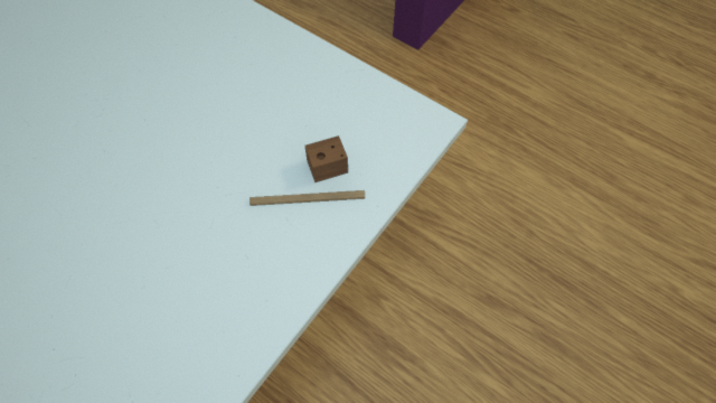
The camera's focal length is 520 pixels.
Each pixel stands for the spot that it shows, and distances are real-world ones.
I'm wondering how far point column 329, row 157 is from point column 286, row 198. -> 10.8 cm.
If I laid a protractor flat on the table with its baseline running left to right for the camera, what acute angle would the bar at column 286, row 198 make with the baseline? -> 4°.
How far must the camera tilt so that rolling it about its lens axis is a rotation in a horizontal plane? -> 29°.
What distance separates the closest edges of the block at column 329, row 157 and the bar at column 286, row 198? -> 2.6 cm.
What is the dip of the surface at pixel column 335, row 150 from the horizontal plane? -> 1°.
